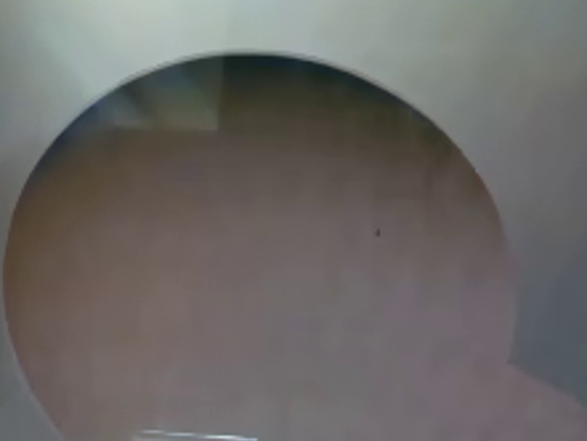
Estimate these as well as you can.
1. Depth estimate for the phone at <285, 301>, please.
It's 3 inches away.
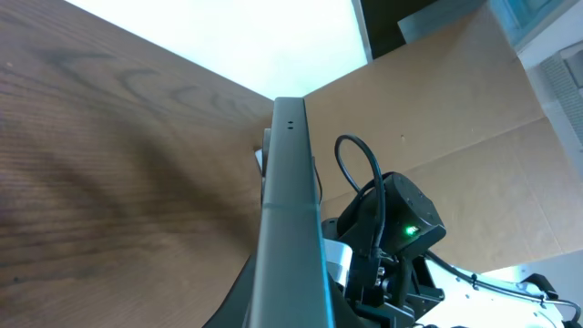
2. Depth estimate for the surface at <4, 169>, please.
It's 10 inches away.
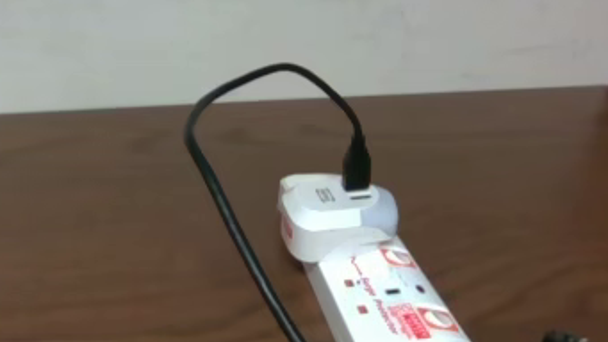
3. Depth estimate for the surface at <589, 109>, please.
It's 26 inches away.
